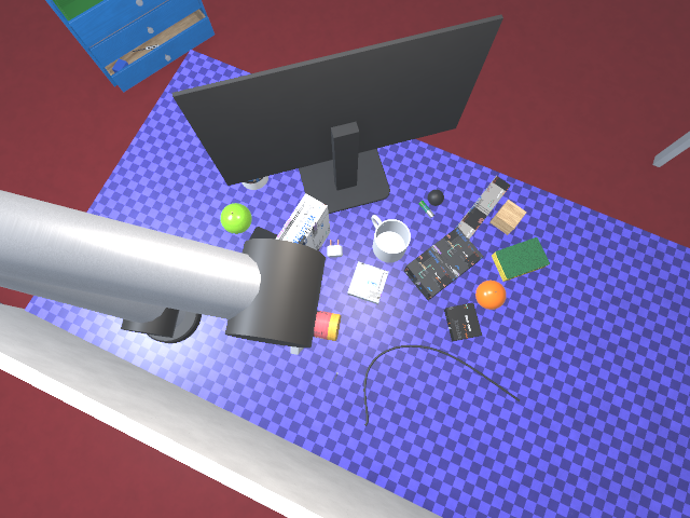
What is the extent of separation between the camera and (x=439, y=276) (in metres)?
1.083

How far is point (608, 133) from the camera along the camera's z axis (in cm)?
223.9

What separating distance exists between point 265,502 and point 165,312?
1.616ft

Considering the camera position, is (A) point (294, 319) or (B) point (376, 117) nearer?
(A) point (294, 319)

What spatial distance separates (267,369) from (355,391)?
21.6 centimetres

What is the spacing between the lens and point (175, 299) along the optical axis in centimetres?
49.9

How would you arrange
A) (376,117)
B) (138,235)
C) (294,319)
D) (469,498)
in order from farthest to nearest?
(469,498) → (376,117) → (294,319) → (138,235)

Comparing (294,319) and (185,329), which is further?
(185,329)

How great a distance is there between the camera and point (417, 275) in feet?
3.556

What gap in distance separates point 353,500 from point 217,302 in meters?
0.493

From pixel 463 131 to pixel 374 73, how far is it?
1559 mm

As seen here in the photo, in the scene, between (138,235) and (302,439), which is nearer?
(138,235)

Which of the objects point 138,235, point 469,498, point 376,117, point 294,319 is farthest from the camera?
point 469,498

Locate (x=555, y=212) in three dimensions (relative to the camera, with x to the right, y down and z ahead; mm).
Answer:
(553, -123, 1188)

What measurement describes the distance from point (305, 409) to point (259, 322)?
0.616 metres

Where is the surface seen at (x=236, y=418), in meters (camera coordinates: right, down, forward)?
(-0.246, 0.361, 1.029)

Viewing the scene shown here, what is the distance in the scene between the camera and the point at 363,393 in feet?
3.508

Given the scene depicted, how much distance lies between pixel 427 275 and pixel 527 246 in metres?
0.270

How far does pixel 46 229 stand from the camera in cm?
43.9

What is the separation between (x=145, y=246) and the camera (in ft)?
1.570

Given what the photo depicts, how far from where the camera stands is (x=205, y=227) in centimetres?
118.3

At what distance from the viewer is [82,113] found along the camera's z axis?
2286 millimetres

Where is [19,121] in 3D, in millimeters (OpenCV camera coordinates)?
(-1635, -691, 2278)
